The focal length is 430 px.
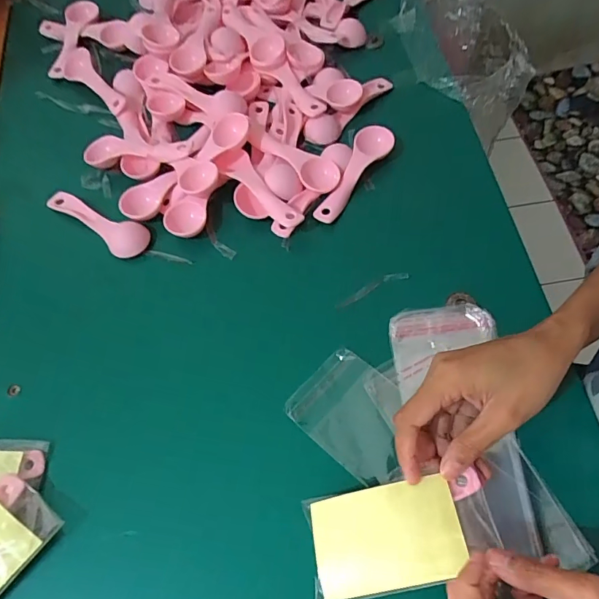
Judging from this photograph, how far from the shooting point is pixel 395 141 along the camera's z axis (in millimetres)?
426

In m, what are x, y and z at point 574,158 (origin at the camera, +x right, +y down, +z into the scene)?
(0.878, -0.432, 1.386)

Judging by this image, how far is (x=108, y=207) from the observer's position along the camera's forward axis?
0.443 meters

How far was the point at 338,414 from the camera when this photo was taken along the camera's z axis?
310 millimetres

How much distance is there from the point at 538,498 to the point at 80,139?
0.521m

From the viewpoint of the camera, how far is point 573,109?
4.760 feet

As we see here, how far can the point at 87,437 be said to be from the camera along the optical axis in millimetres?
327

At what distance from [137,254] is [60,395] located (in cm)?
13.4

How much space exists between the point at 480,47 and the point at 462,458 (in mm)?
467

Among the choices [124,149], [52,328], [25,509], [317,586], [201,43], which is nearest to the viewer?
[317,586]

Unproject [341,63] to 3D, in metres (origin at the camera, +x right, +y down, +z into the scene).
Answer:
(0.050, -0.246, 0.511)

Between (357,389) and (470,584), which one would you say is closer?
(470,584)

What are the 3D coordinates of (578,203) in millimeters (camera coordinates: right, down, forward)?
(854, -280, 1308)

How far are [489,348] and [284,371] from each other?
187mm

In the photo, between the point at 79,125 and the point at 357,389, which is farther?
the point at 79,125

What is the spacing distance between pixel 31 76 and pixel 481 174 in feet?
1.622

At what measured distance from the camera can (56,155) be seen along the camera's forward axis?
0.479 metres

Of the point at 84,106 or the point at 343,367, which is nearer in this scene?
the point at 343,367

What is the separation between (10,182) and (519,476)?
0.519 meters

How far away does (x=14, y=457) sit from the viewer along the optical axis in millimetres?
312

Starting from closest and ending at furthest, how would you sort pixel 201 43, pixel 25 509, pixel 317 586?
1. pixel 317 586
2. pixel 25 509
3. pixel 201 43

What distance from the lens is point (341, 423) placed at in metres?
0.307

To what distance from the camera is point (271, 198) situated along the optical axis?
40.3cm
